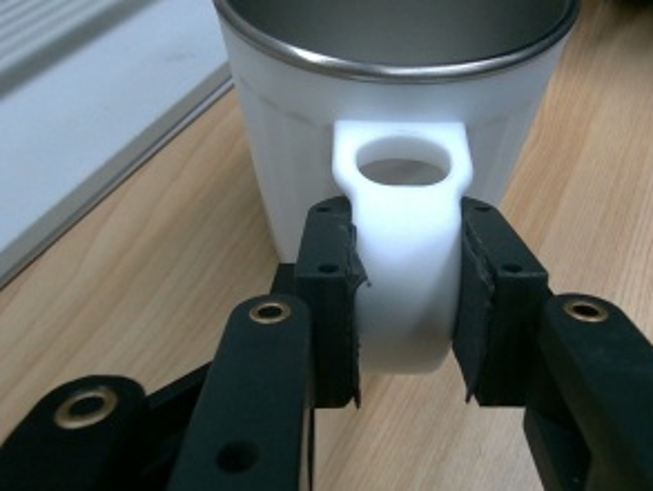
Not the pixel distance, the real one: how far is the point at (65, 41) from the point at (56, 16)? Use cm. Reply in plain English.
A string stretched from the point at (65, 41) to the point at (56, 16) would measure 2.5 centimetres.
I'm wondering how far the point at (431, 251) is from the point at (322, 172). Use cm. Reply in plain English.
In the real scene, the point at (322, 172) and the point at (431, 251) are separated by 4.9 centimetres, point to point.
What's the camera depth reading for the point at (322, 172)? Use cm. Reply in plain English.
The camera sees the point at (322, 172) at a depth of 13.2 centimetres.
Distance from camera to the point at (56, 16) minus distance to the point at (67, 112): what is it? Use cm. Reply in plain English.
Measured from the camera, the point at (56, 16) sits behind the point at (67, 112) by 4.6 centimetres.
